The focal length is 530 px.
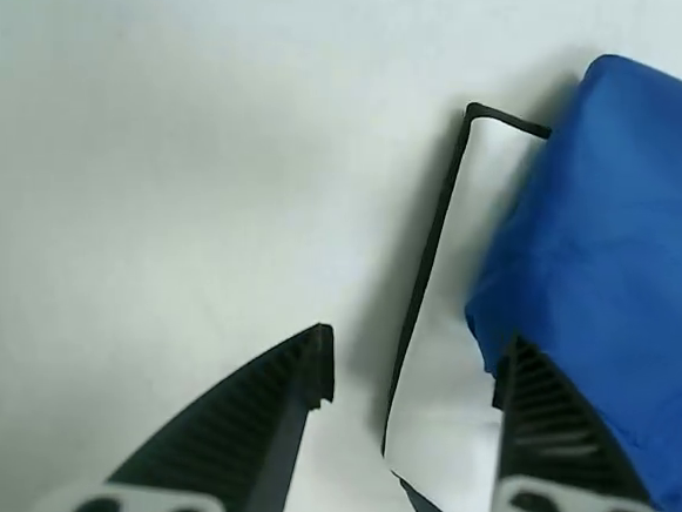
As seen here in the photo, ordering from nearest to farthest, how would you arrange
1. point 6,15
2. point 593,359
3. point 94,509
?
point 94,509 < point 593,359 < point 6,15

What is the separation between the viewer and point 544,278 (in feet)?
0.53

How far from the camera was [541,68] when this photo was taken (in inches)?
8.42

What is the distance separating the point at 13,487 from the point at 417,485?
0.15 meters

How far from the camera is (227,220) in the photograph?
0.683 ft

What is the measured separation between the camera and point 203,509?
7.4 centimetres

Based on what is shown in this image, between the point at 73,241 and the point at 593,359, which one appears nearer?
the point at 593,359

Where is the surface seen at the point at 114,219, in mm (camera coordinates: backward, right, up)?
(-206, -86, 14)

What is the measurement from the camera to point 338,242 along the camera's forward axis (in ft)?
0.69

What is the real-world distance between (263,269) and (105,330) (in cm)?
6.4

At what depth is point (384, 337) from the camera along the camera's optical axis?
0.696 ft

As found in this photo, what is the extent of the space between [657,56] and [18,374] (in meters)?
0.28

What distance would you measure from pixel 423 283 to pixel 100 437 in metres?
0.14

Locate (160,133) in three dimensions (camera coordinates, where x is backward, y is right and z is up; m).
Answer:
(-0.206, -0.069, 0.047)

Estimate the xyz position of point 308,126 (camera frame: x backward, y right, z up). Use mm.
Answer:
(-209, -13, 51)

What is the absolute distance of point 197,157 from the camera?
0.21 meters

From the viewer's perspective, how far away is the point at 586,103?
0.18m

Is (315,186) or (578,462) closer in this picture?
(578,462)

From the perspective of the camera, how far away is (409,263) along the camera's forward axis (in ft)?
0.70

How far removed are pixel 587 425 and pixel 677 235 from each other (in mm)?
116

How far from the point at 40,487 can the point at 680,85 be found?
0.28m

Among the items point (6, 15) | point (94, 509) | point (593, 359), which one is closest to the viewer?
point (94, 509)
